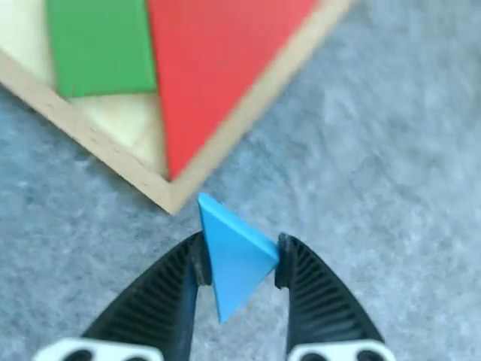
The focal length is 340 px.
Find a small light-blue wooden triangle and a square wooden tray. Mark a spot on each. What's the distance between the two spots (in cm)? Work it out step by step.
Small light-blue wooden triangle: at (234, 256), depth ≈ 11.6 cm
Square wooden tray: at (249, 106), depth ≈ 13.4 cm
Gap across the image ≈ 5.5 cm
Depth gap = 13.4 − 11.6 = 1.8 cm
Total distance = √(gap across the image² + depth gap²) = √(5.5² + 1.8²) = 5.8 cm
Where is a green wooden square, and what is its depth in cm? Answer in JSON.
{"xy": [98, 44], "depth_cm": 12.1}
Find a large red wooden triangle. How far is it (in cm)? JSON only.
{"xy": [217, 60], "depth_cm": 12.8}
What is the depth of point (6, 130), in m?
0.132
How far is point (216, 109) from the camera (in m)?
0.131
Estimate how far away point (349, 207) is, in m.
0.155
